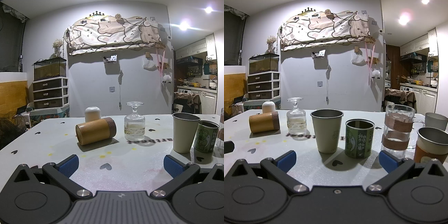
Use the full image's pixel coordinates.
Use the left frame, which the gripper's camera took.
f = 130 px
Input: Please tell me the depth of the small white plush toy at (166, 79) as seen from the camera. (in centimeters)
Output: 122.1 centimeters.
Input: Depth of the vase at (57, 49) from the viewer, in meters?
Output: 1.123 meters.
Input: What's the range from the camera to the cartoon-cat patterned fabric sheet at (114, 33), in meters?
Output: 1.142 meters.
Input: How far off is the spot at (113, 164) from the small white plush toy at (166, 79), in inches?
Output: 46.6 inches.
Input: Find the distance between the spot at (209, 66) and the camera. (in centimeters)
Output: 217.4 centimeters.
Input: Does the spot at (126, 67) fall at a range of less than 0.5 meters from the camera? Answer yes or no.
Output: No.
